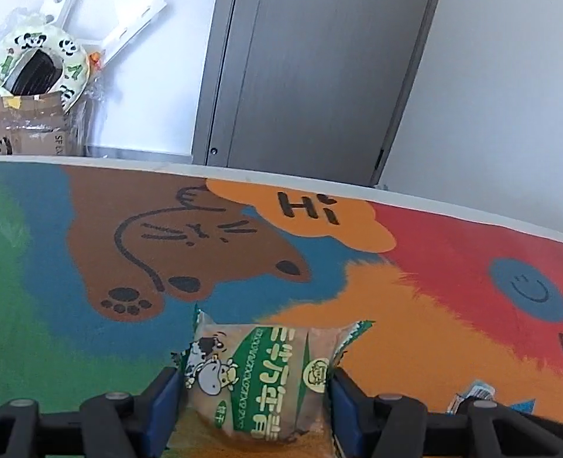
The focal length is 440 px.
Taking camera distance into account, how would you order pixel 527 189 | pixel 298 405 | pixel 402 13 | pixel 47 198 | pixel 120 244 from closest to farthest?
pixel 298 405, pixel 120 244, pixel 47 198, pixel 527 189, pixel 402 13

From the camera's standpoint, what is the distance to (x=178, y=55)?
5.174ft

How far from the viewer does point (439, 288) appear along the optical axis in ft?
1.04

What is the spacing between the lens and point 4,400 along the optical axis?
0.16m

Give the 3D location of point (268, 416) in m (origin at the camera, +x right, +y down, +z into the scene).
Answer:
(-0.004, 0.057, 0.125)

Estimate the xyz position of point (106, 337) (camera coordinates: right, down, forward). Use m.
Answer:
(-0.091, 0.055, 0.209)

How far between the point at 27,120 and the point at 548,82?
1630 mm

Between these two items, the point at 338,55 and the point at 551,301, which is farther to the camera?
the point at 338,55

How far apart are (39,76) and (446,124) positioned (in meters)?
1.45

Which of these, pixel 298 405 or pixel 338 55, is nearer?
pixel 298 405

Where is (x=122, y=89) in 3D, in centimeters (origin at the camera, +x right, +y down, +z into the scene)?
(-62.7, -57.0, 160.9)

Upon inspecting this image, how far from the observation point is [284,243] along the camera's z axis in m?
0.32

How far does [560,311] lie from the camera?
1.099 feet

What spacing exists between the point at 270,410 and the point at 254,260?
17.2cm

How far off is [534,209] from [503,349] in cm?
92.9

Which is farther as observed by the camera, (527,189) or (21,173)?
(527,189)

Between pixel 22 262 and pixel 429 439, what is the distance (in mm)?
249

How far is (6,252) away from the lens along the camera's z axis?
0.24m

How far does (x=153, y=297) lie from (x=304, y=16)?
160.1 centimetres

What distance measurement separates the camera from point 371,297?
0.29 meters

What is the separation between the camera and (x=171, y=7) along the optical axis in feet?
4.82

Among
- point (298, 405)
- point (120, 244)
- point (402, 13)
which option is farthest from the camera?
point (402, 13)

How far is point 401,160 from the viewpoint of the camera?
1814mm
